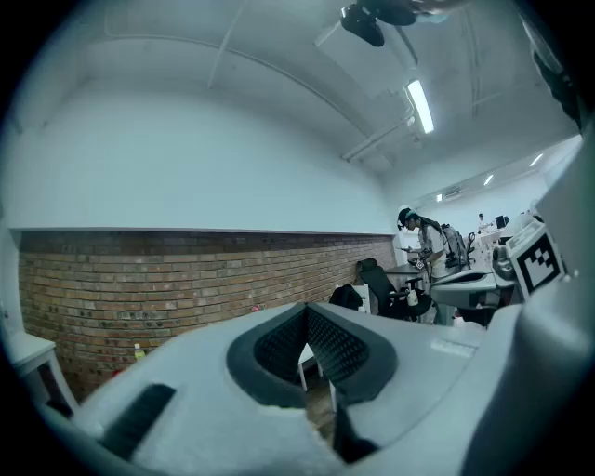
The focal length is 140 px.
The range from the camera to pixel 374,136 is 1.66 m.
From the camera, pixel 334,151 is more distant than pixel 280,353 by 1.94 m.
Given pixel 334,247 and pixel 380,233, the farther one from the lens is pixel 380,233.
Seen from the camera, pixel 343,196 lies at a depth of 1.81 m.
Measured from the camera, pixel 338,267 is 1.64 m away.
